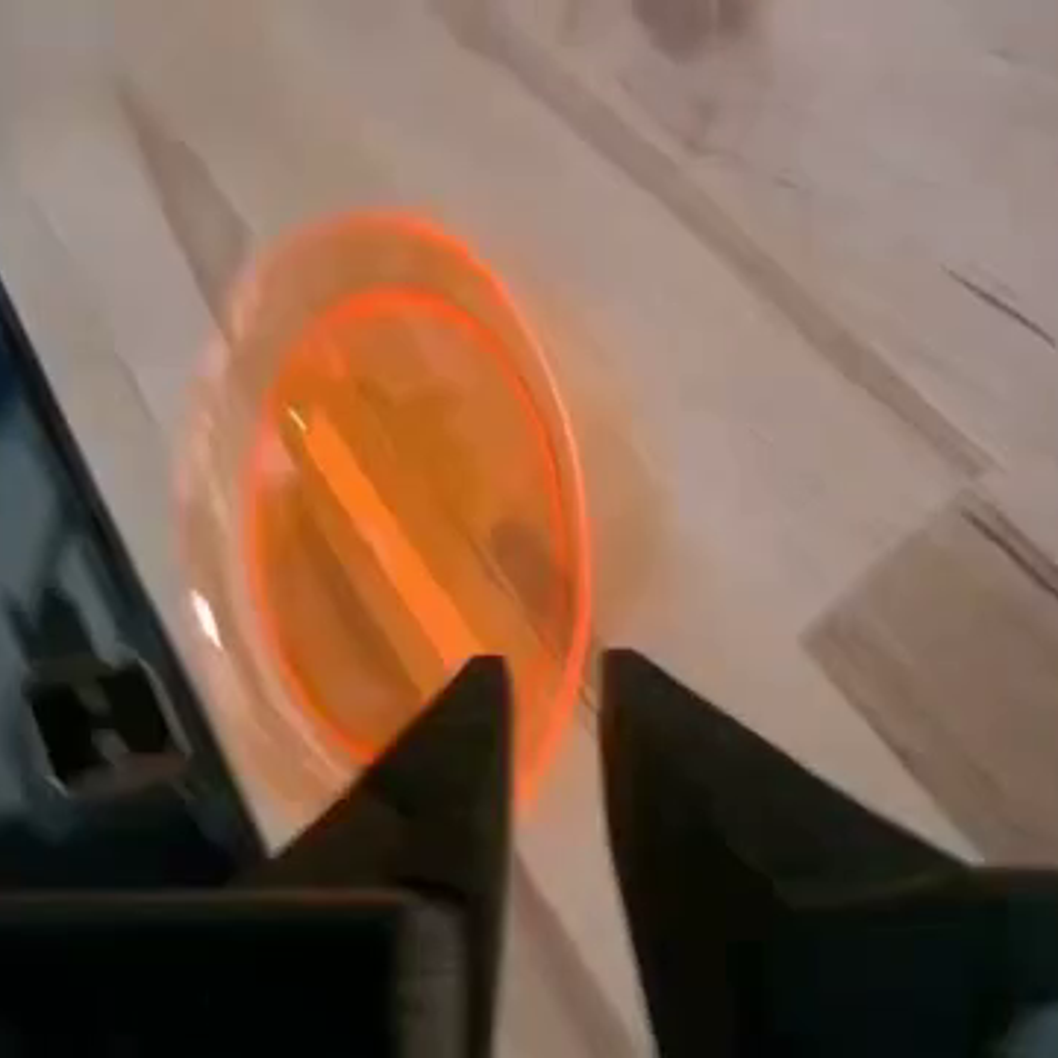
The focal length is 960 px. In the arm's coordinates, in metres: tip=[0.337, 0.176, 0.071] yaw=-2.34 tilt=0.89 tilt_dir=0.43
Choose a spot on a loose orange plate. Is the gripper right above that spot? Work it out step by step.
Loose orange plate: at (398, 483)
Where the gripper would land: (876, 621)
Error right in the image ≈ -0.121 m
Error up in the image ≈ 0.022 m
Image right, in the arm's axes = (cos(yaw), sin(yaw)) = (cos(-2.34), sin(-2.34)) = (-0.696, -0.718)
Image up, in the arm's axes = (-sin(yaw), cos(yaw)) = (0.718, -0.696)
Move = error right × image right + error up × image up = -0.121 × (-0.696, -0.718) + 0.022 × (0.718, -0.696) = (0.100, 0.072) m
Goal = tip + move = (0.337, 0.176) + (0.100, 0.072) = (0.437, 0.248) m
Length of the move = √(0.100² + 0.072²) = 0.123 m
Lined up (within 0.02 m)? 0.123 ≥ 0.02, so no
